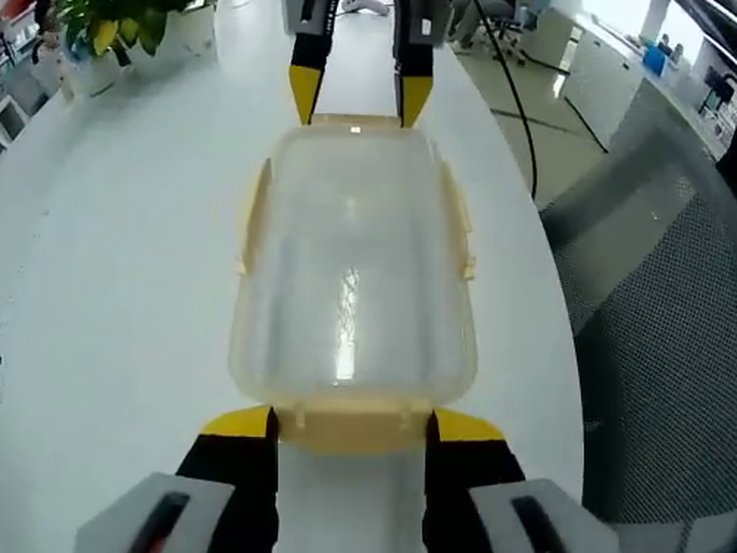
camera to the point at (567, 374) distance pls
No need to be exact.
202 mm.
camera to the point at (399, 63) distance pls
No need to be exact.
161 mm.
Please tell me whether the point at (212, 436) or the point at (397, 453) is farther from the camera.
The point at (397, 453).
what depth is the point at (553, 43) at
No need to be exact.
2162 mm.
